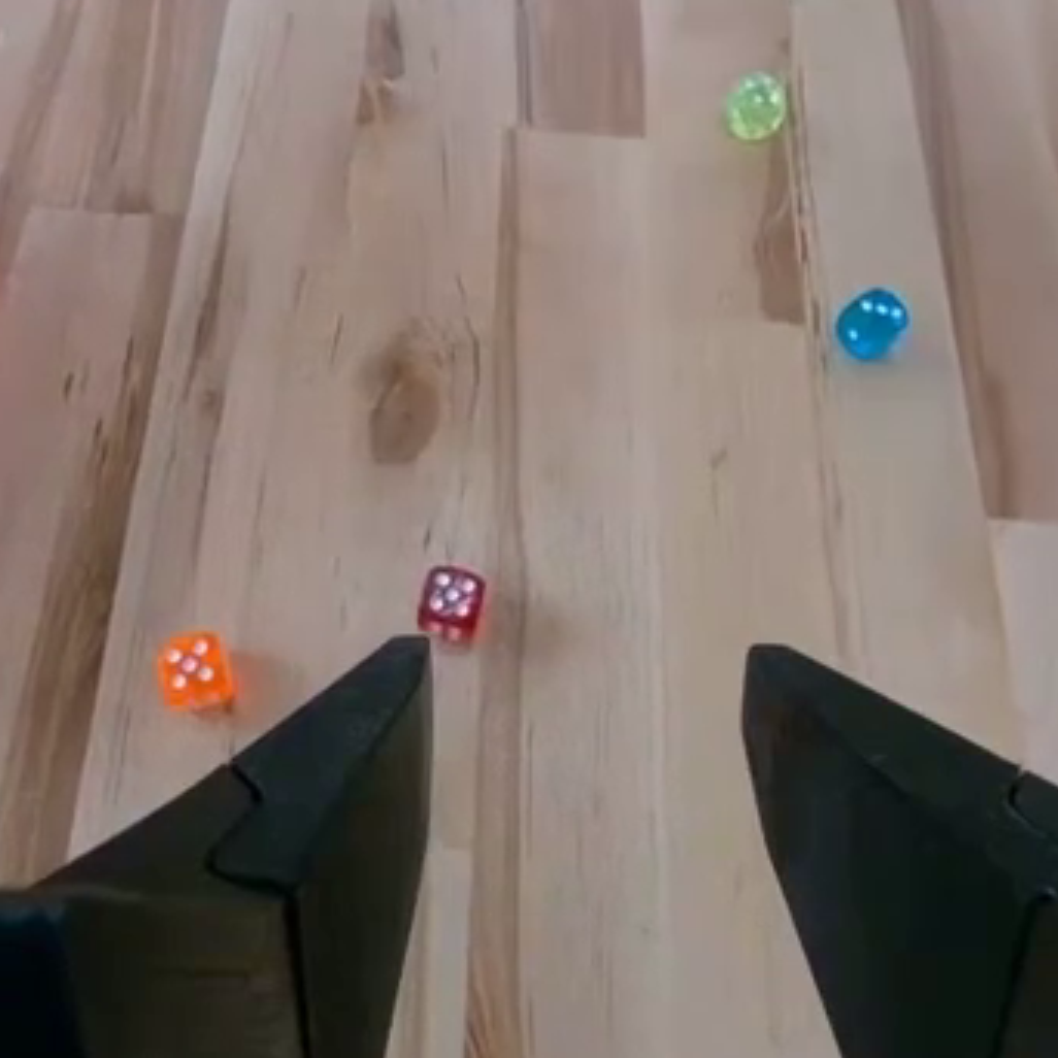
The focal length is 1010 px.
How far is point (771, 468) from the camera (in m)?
0.267
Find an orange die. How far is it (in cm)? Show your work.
Location: (196, 672)
Opposite edges: (197, 632), (197, 709)
Span in the image = 709 - 632 = 77 px
Actual span ≈ 1.7 cm
Depth = focal length × actual span / span in the image = 1010 × 1.7 / 77 = 22.3 cm
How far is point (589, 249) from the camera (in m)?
0.291
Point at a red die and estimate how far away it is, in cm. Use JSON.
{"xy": [453, 607], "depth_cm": 23.5}
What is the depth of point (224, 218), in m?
0.285
